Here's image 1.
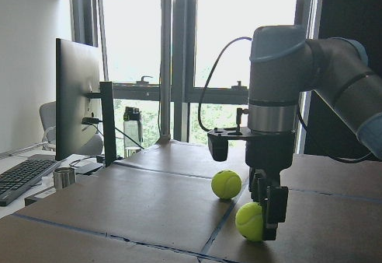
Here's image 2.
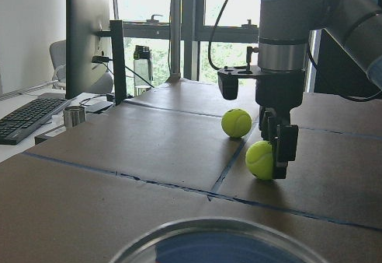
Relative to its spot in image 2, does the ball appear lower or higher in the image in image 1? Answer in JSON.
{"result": "lower"}
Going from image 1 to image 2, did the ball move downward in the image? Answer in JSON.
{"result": "no"}
